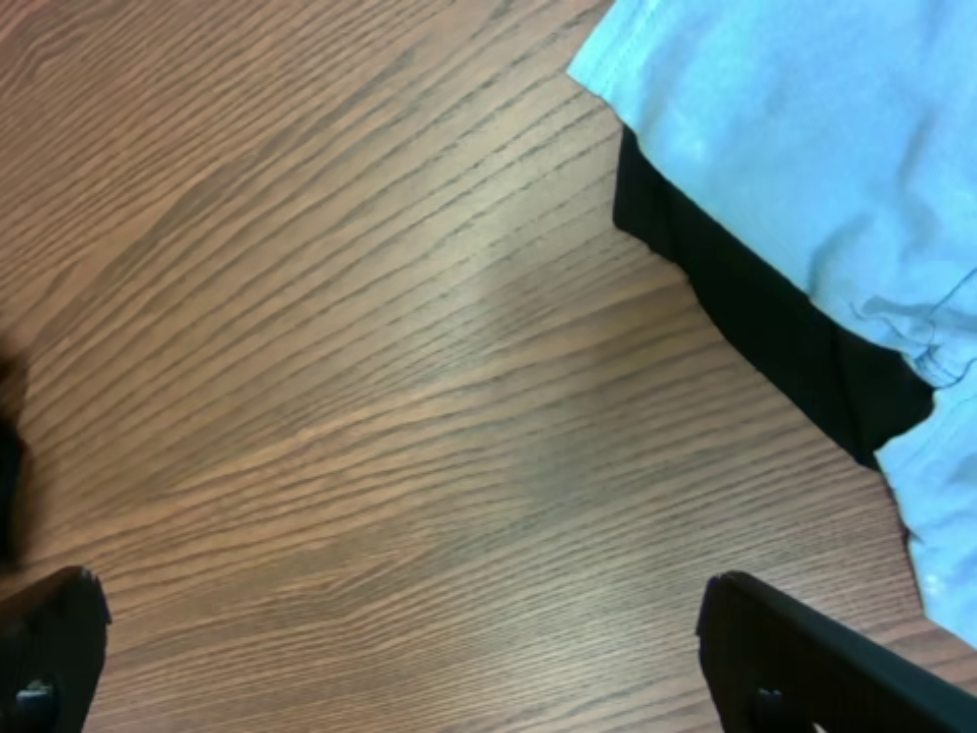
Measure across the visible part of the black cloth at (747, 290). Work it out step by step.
Real span: about 13.3 cm
Edge pixels: (619, 173), (903, 432)
Span in the image = sqrt((903 - 619)^2 + (432 - 173)^2) = 384 px
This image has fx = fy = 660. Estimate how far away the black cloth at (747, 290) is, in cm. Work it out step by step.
Depth = focal length * real span / span in the image = 660 * 13.3 / 384 = 22.9 cm
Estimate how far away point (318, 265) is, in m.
0.28
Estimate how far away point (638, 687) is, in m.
0.29
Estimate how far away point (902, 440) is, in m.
0.23
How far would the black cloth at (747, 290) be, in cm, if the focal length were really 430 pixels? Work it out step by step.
Depth = focal length * real span / span in the image = 430 * 13.3 / 384 = 14.9 cm
